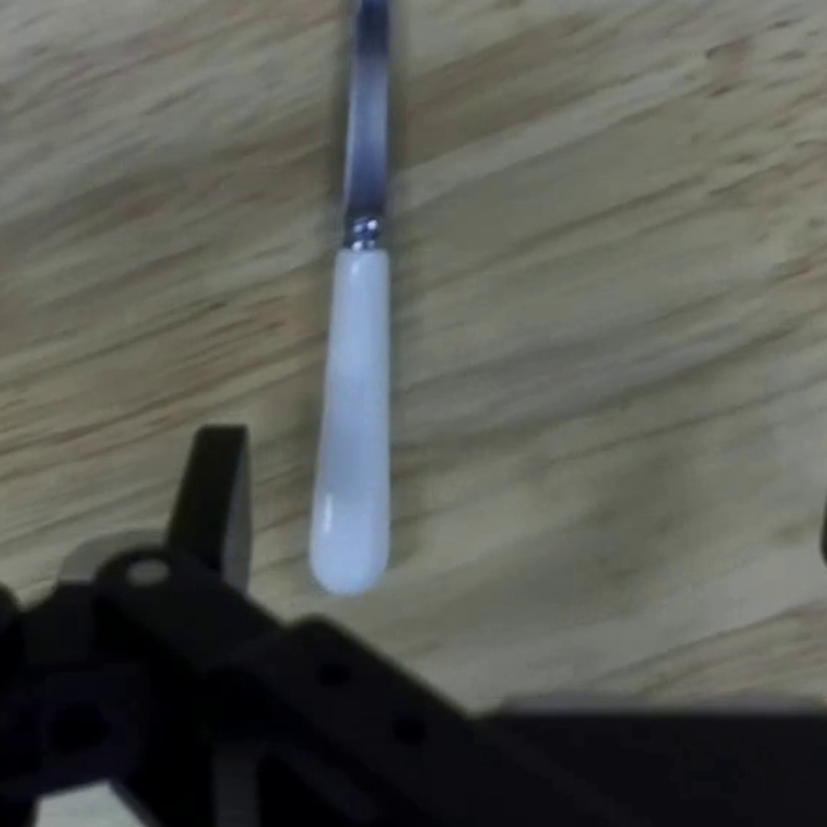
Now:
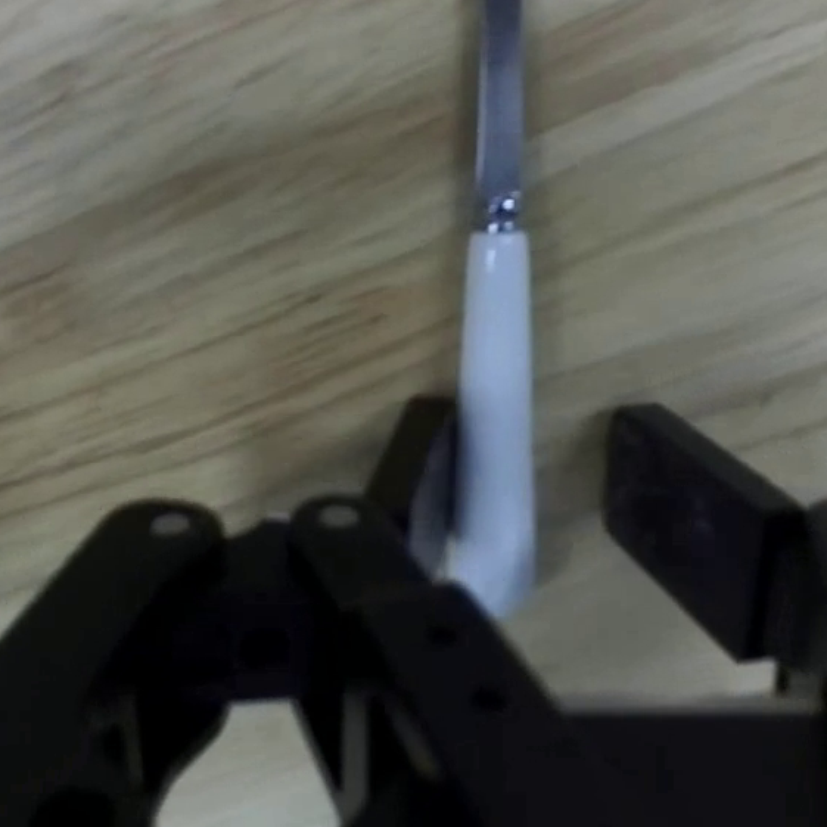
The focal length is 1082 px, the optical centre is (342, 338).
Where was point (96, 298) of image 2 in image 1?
[18, 301]
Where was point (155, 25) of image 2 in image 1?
[74, 57]
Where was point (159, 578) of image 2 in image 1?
on the gripper
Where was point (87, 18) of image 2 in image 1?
[12, 48]
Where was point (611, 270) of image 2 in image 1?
[484, 286]
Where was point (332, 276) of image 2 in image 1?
[233, 286]
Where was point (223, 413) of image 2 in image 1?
[134, 408]
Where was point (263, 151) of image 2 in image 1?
[171, 172]
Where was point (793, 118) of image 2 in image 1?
[645, 154]
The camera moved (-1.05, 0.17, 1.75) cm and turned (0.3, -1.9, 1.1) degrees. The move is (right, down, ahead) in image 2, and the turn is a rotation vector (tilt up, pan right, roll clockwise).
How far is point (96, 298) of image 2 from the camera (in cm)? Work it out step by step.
Same point in image 1: (18, 301)
Lens distortion: small
Corrected for the turn = (18, 301) rotated by (-0.3, 1.9, -1.1) degrees = (56, 313)
Shift in x = 56 - 96 = -40 px
Pixels from centre = 56 - 342 = -286 px
Depth = (focal length * move right - pixels from centre * move ahead) / shift = (1082 * (-1.05) - (-286) * 1.75) / (-40) = (-1136.1 - (-500.5)) / (-40) = -635.6 / (-40) = 15.9 cm
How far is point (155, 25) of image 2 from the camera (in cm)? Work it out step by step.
Same point in image 1: (74, 57)
Lens distortion: small
Corrected for the turn = (74, 57) rotated by (-0.3, 1.9, -1.1) degrees = (107, 70)
Shift in x = 107 - 155 = -48 px
Pixels from centre = 107 - 342 = -235 px
Depth = (focal length * move right - pixels from centre * move ahead) / shift = (1082 * (-1.05) - (-235) * 1.75) / (-48) = (-1136.1 - (-411.25)) / (-48) = -724.85 / (-48) = 15.1 cm
